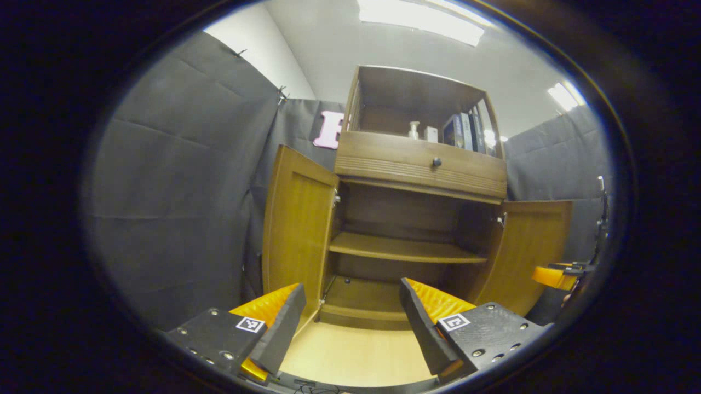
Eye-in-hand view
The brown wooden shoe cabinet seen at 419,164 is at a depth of 47.3 centimetres.
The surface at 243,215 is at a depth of 87.6 centimetres.
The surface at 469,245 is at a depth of 60.3 centimetres.
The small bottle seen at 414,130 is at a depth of 71.5 centimetres.
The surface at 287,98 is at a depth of 116.0 centimetres.
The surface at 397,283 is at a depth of 81.8 centimetres.
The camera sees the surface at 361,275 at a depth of 84.2 centimetres.
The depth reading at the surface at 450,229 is 79.4 centimetres.
